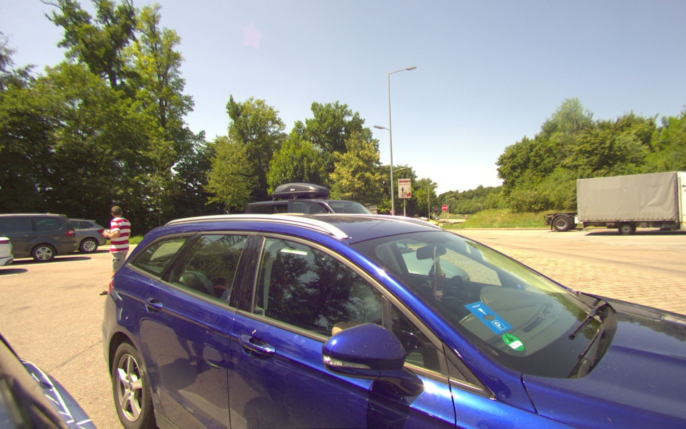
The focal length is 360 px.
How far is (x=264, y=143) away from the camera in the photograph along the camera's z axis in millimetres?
51135

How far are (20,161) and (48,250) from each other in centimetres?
1312

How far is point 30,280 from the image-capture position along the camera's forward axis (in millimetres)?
8855

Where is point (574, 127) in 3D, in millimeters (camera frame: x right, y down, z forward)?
(28431, -9964, 42736)

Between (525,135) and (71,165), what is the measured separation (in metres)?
49.9

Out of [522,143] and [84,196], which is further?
[522,143]

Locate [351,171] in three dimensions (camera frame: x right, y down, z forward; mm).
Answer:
(929, -2757, 23935)

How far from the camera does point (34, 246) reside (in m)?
12.7

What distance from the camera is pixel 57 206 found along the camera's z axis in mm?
24370

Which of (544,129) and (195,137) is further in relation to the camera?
(544,129)

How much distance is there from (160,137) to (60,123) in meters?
7.13

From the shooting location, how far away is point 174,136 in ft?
117

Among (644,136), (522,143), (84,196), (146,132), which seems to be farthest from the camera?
(522,143)

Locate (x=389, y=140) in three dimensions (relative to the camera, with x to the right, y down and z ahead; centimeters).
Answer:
(399, -536, 2715)

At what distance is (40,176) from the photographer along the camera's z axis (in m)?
22.9

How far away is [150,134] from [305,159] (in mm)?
13994

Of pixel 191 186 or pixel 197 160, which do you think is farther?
pixel 191 186

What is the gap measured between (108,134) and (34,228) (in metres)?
14.8

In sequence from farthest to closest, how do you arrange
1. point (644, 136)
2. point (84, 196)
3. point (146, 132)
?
1. point (644, 136)
2. point (146, 132)
3. point (84, 196)

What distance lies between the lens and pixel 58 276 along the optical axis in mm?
9603

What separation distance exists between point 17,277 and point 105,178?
58.9 ft

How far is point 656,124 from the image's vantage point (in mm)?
38518

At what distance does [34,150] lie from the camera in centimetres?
2228
